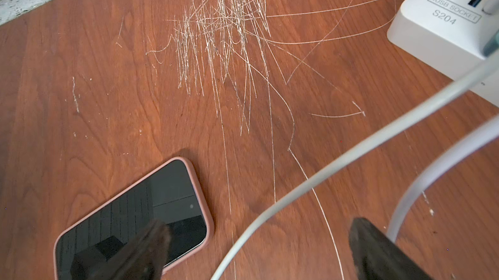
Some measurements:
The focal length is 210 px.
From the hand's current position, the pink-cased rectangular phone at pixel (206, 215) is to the left.
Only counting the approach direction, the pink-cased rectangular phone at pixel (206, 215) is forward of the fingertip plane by 5.9 cm.
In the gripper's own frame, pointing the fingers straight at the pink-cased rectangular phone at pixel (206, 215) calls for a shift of 4.6 cm to the left and 6.5 cm down.
